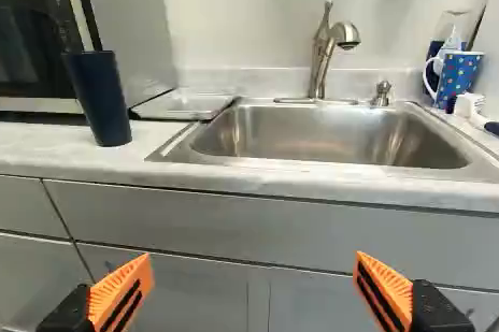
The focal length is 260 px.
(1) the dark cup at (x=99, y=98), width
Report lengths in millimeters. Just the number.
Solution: 81
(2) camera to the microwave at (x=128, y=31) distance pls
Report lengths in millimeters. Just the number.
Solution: 622
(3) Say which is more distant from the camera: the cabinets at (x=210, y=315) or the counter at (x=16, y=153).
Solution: cabinets
